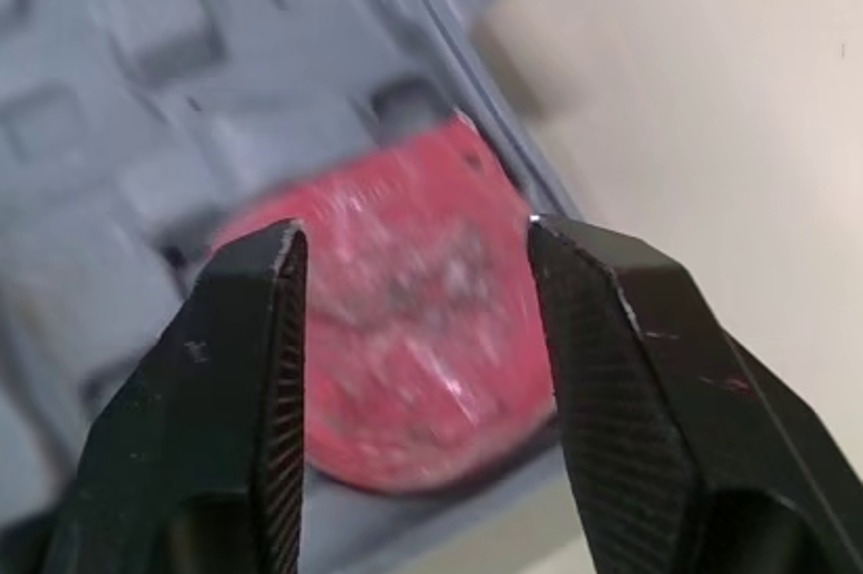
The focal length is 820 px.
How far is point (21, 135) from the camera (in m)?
0.166
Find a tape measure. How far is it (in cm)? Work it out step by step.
Pixel: (399, 323)
Opposite edges: (340, 163), (480, 470)
Size in pixels = sqrt((480 - 340)^2 + (470 - 163)^2) = 337 px
Actual size: about 5.9 cm
Depth = focal length * actual size / size in pixels = 820 * 5.9 / 337 = 14.4 cm
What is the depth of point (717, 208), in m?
0.182
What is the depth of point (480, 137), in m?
0.167
